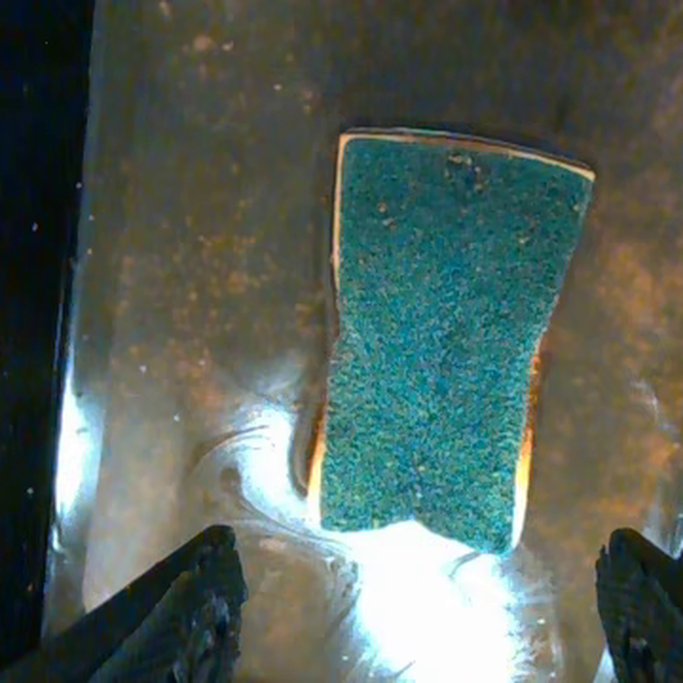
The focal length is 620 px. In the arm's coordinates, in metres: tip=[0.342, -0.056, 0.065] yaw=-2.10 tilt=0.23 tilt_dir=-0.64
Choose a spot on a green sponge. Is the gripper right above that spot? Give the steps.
Green sponge: pixel (435, 331)
Going straight down, the gripper lands at: (411, 451)
Gap right in the picture ≈ 0.004 m
Gap up in the picture ≈ 0.028 m
Picture right, in the arm's axes = (cos(yaw), sin(yaw)) = (cos(-2.10), sin(-2.10)) = (-0.505, -0.863)
Picture up, in the arm's axes = (-sin(yaw), cos(yaw)) = (0.863, -0.505)
Move = gap right · picture right + gap up · picture up = 0.004 · (-0.505, -0.863) + 0.028 · (0.863, -0.505) = (0.022, -0.018) m
New position = tip + move = (0.342, -0.056) + (0.022, -0.018) = (0.364, -0.074) m
Distance to move = √(0.022² + (-0.018)²) = 0.028 m
Lined up (within 0.02 m)? 0.028 ≥ 0.02, so no
